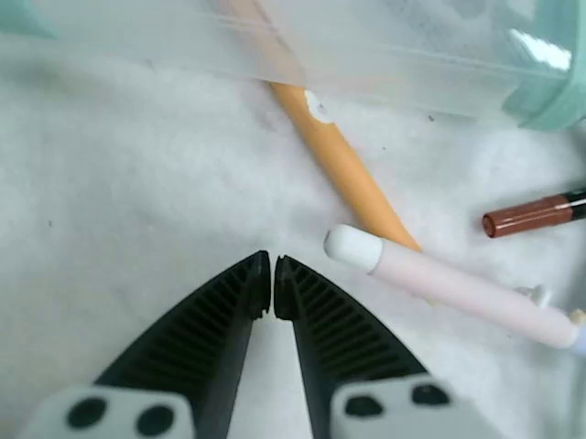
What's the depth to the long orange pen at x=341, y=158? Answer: approx. 0.152 metres
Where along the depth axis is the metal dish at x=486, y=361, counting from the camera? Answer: I don't see a metal dish.
